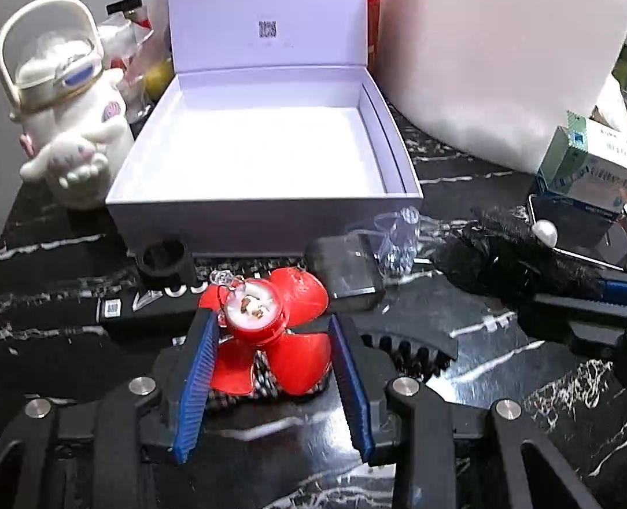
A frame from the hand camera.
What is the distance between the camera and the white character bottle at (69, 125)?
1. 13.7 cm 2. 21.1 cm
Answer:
2
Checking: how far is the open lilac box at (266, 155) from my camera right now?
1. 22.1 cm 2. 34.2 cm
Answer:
2
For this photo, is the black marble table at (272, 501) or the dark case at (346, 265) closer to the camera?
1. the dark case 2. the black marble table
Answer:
2
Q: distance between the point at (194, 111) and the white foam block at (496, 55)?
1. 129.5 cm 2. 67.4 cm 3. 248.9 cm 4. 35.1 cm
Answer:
4
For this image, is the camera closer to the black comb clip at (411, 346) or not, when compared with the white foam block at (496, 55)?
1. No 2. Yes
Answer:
2
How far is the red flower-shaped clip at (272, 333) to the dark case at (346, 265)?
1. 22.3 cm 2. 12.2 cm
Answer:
2
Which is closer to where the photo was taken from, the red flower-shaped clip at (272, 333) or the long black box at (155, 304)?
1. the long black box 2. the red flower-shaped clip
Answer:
2
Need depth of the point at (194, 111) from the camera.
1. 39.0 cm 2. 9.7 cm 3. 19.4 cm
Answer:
1
